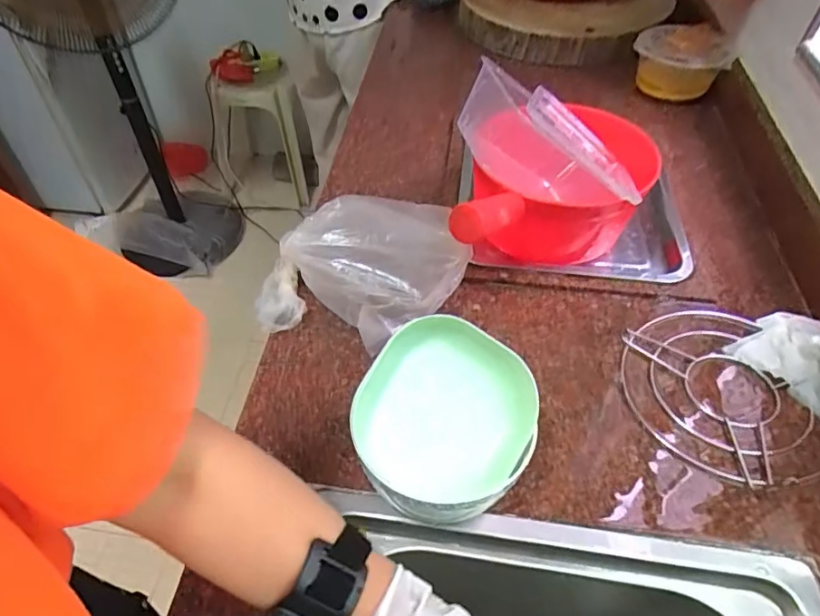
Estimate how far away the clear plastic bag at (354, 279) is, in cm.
57.2
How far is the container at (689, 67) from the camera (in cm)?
81.4
